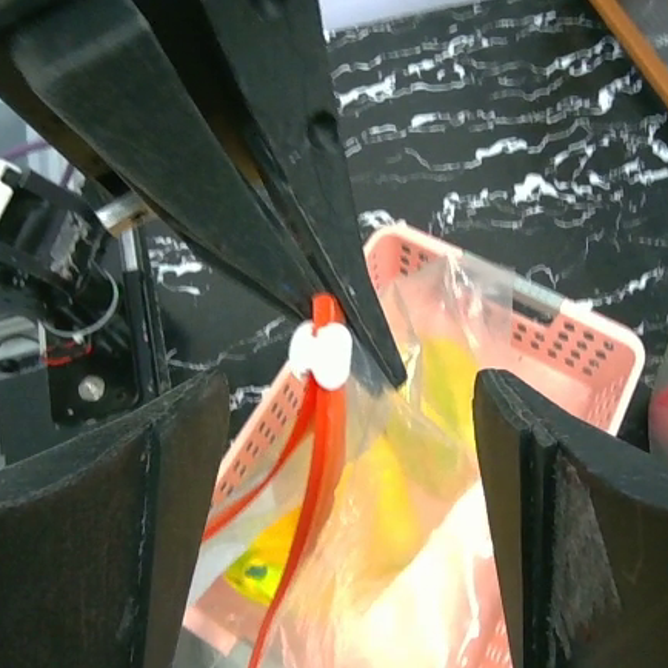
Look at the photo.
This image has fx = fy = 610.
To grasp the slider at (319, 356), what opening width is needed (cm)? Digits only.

1.5

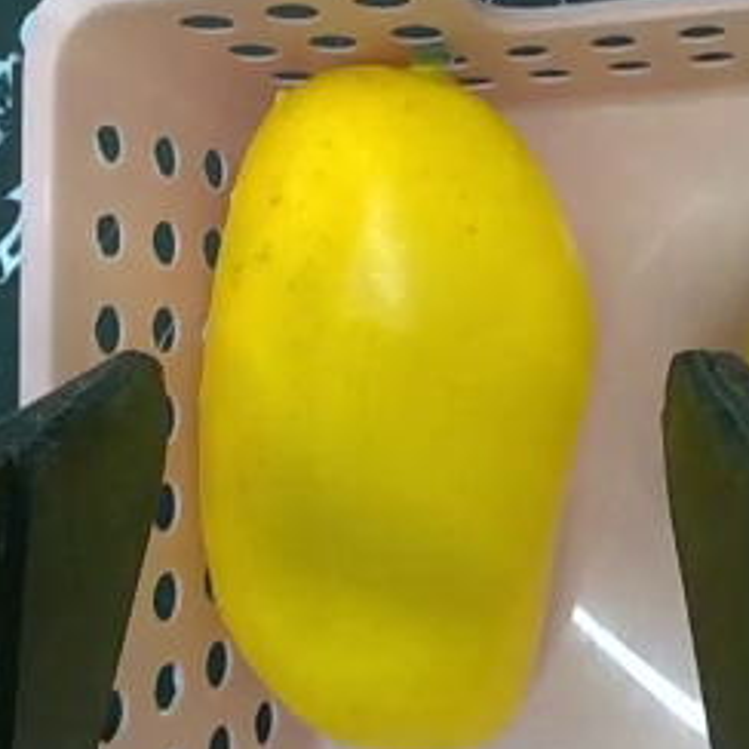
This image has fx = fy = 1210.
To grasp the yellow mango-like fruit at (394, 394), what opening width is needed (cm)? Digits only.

6.4

